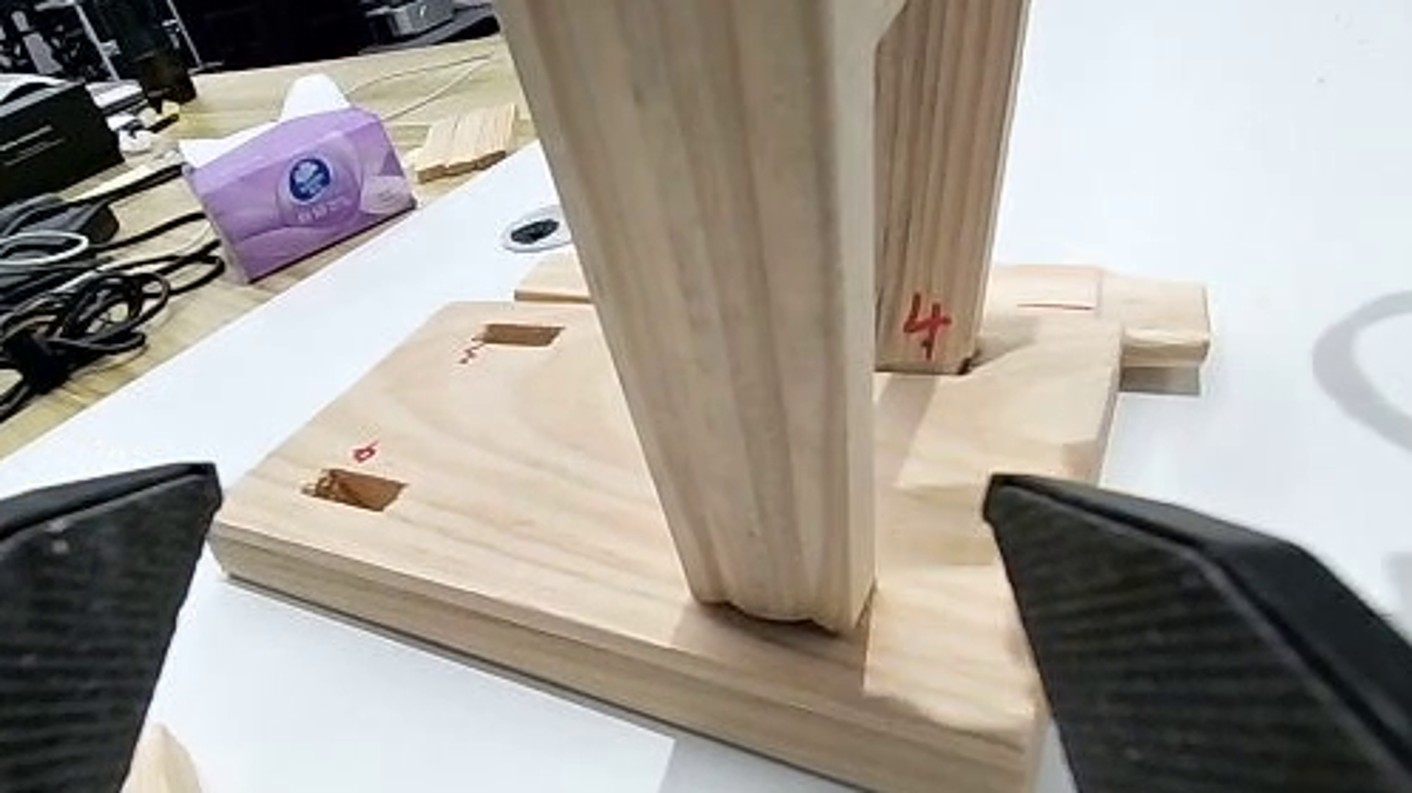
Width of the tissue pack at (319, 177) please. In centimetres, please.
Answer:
Roughly 8.5 centimetres
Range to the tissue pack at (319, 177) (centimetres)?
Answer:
Roughly 53.0 centimetres
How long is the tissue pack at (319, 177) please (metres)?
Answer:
Roughly 0.119 metres
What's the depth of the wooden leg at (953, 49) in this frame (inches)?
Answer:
Roughly 7.1 inches
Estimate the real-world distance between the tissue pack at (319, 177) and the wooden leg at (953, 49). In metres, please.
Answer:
Roughly 0.439 metres
